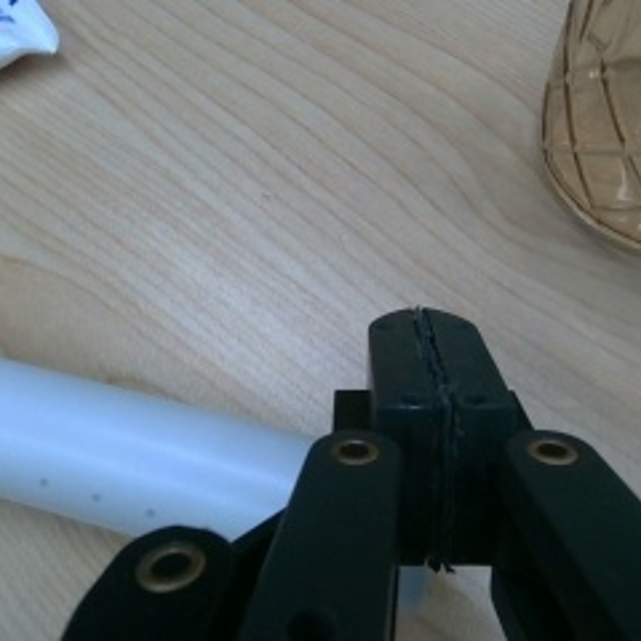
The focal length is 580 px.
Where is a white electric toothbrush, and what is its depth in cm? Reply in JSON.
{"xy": [118, 460], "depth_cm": 10.7}
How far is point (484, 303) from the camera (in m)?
0.137
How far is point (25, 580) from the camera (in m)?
0.112
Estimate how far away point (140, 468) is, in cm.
10.6
